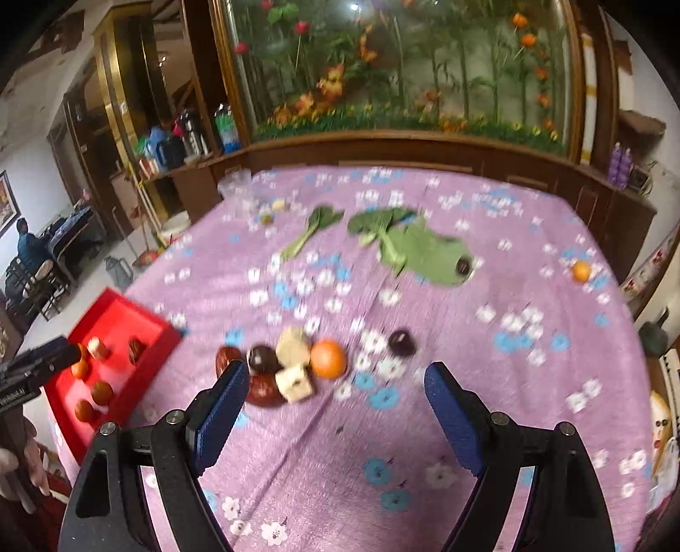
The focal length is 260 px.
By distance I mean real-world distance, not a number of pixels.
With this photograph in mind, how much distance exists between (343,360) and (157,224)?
7.573ft

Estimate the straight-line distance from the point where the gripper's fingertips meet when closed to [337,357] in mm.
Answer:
94

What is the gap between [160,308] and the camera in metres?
0.349

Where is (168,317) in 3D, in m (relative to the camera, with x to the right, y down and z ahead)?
(-0.250, 0.037, 0.330)

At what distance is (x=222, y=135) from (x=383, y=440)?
1646 mm

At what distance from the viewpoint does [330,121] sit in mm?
1130

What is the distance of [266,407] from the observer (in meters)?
0.212

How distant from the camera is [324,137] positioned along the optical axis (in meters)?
1.131

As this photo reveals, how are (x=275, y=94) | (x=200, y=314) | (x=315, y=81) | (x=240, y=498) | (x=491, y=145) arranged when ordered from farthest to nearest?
(x=275, y=94) → (x=315, y=81) → (x=491, y=145) → (x=200, y=314) → (x=240, y=498)

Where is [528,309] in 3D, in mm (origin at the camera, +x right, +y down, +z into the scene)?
(233, 20, 253)

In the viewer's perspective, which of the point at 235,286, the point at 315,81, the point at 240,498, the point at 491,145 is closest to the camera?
the point at 240,498

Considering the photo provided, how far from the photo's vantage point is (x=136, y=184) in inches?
59.65

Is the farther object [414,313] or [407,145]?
[407,145]

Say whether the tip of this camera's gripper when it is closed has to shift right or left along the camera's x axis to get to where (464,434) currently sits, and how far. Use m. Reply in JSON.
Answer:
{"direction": "right", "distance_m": 0.040}

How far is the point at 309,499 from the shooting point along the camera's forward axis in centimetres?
15.8

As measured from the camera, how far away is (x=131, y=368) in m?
0.262

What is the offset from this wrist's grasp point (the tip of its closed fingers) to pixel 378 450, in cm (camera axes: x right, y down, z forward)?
(3.3, 9.1, 5.4)

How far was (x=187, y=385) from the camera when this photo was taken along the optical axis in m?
0.246

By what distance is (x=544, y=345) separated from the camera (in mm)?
216

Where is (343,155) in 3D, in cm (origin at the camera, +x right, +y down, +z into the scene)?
(3.8, -69.0, 118.2)

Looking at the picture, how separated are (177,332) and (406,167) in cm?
118.3

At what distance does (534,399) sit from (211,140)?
1.827m

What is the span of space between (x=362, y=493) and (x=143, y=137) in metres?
2.249

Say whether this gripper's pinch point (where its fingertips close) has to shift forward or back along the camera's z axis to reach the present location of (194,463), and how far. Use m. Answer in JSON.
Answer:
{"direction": "back", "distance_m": 0.075}

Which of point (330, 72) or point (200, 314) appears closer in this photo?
point (200, 314)

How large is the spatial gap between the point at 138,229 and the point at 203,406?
3.898 meters
